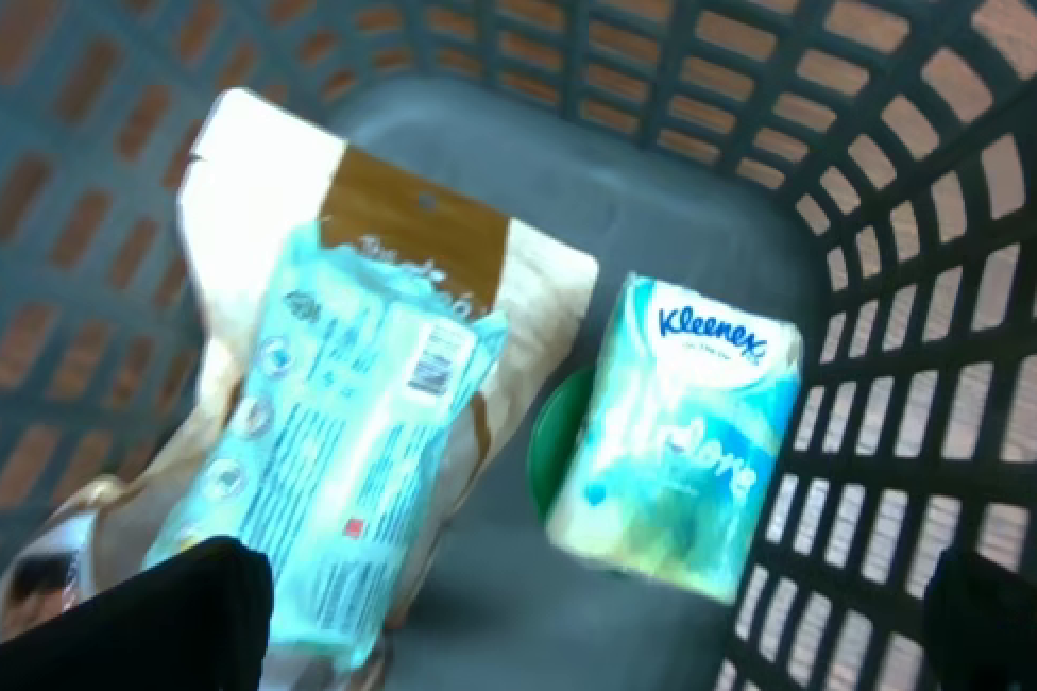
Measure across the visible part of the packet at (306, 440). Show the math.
Real size: about 6.5 cm
Endpoints: (236, 409), (430, 496)
Size in pixels = sqrt((430 - 236)^2 + (496 - 409)^2) = 213 px
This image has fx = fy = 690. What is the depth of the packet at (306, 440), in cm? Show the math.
Distance from the camera = focal length * real size / size in pixels = 690 * 6.5 / 213 = 21.1 cm
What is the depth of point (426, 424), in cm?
22.6
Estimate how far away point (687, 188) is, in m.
0.302
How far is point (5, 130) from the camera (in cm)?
16.6
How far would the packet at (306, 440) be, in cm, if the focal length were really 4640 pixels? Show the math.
Distance from the camera = focal length * real size / size in pixels = 4640 * 6.5 / 213 = 141.6 cm
